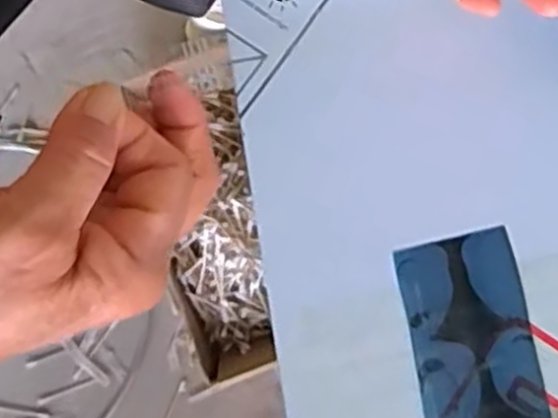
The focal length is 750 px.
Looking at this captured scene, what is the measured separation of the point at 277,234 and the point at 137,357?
0.52m

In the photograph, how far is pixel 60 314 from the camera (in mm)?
244

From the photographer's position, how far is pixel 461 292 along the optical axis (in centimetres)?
38.0

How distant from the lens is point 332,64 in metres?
0.40

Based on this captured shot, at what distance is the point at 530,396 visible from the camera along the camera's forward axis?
372mm

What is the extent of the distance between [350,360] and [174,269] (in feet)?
1.42

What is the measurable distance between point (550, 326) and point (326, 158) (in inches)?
5.57

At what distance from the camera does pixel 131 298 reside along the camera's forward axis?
0.25 m

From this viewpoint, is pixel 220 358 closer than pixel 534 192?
No

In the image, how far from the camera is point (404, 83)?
0.39 metres

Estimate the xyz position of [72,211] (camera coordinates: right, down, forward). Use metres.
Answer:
(-0.060, -0.001, 0.239)

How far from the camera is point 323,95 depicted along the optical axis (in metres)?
0.40

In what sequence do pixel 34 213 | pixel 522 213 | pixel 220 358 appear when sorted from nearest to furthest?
pixel 34 213 → pixel 522 213 → pixel 220 358

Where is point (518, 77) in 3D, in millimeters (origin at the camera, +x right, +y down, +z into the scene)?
(127, -69, 381)

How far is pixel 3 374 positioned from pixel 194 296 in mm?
224

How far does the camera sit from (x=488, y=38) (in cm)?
38.4

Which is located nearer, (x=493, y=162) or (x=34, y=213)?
(x=34, y=213)

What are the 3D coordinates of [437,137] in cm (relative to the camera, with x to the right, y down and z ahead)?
(8.4, -3.7, 38.9)

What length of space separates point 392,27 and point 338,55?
3.3 cm

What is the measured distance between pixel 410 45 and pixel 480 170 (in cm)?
7.7

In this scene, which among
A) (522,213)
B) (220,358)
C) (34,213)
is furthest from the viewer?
(220,358)

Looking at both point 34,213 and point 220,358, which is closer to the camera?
point 34,213

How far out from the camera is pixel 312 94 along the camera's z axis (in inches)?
15.71
